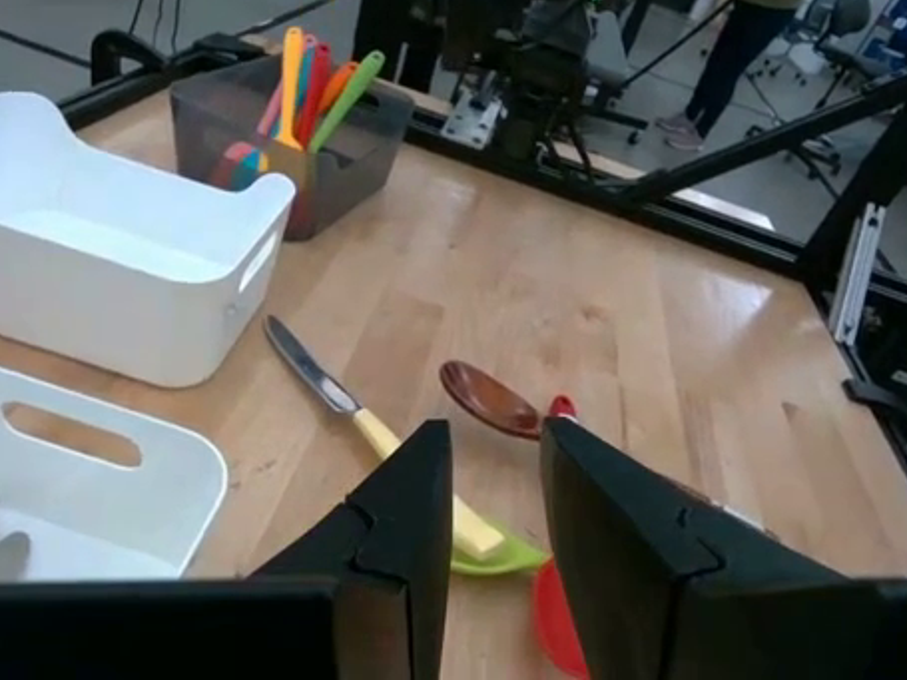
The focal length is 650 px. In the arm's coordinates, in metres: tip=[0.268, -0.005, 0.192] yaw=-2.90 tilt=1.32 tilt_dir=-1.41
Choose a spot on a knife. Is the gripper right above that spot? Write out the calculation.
Knife: at (477, 539)
Going straight down, the gripper lands: below the image
Gap right in the image ≈ 0.062 m
Gap up in the image ≈ 0.113 m
Image right, in the arm's axes = (cos(yaw), sin(yaw)) = (cos(-2.90), sin(-2.90)) = (-0.971, -0.239)
Image up, in the arm's axes = (-sin(yaw), cos(yaw)) = (0.239, -0.971)
Move = gap right × image right + gap up × image up = 0.062 × (-0.971, -0.239) + 0.113 × (0.239, -0.971) = (-0.033, -0.125) m
Goal = tip + move = (0.268, -0.005) + (-0.033, -0.125) = (0.235, -0.130) m
Distance to move = √((-0.033)² + (-0.125)²) = 0.129 m
Lined up (within 0.02 m)? 0.129 ≥ 0.02, so no
